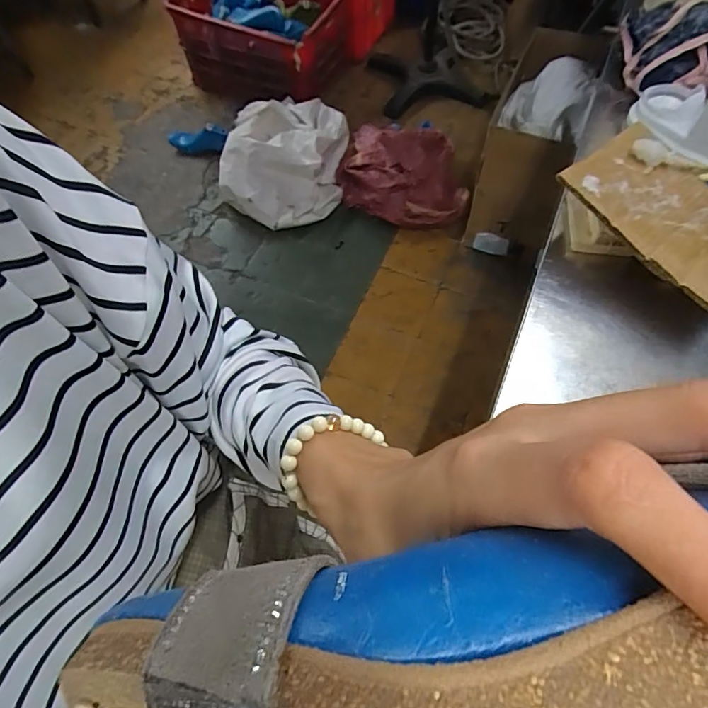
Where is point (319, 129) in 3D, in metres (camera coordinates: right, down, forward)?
(-0.118, -0.769, 1.605)

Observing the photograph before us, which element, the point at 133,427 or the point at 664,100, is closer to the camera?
the point at 133,427

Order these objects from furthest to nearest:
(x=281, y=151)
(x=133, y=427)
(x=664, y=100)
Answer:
(x=281, y=151), (x=664, y=100), (x=133, y=427)

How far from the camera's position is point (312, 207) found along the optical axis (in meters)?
1.640

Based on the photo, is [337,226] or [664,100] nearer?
[664,100]

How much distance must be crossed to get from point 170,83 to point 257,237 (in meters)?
0.920

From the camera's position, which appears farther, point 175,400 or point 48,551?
point 175,400

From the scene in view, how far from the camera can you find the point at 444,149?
1.615m

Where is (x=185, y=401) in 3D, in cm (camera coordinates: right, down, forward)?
(-10.1, 2.8, 28.0)

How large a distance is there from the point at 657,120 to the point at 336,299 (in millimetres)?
1016

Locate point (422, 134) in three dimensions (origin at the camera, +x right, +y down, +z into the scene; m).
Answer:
(0.235, -0.755, 1.611)

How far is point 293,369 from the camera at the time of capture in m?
0.299

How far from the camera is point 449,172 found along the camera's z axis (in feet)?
5.364

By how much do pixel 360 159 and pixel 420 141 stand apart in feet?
0.711

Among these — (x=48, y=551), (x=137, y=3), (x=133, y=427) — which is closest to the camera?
(x=48, y=551)

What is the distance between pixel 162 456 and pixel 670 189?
0.566 m

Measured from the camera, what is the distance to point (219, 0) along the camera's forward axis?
178.6 cm

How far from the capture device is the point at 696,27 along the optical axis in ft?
1.952

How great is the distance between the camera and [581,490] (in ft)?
0.282

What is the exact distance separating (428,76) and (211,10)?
883mm

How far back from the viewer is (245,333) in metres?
0.321

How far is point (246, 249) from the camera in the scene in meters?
1.619

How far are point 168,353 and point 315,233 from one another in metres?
1.414
